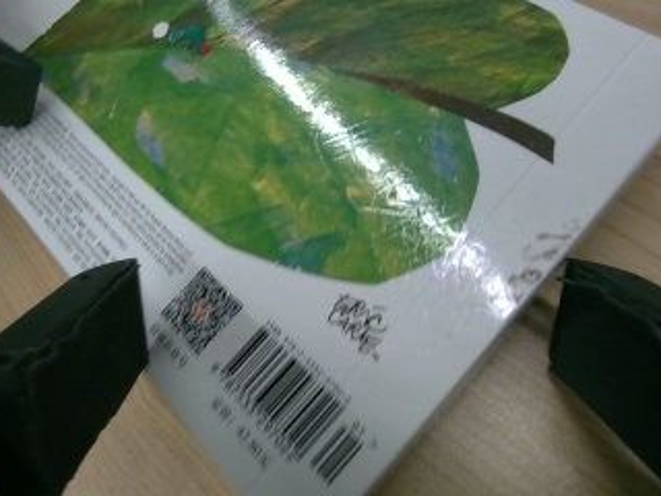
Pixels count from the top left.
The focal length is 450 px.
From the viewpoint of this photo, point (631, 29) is 3.6 in away.
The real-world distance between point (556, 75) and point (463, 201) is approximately 1.3 in.
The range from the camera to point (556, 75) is 3.6 in.
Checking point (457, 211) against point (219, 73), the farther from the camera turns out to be point (219, 73).
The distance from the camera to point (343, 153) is 3.6 in.
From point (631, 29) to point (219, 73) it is 3.5 in.
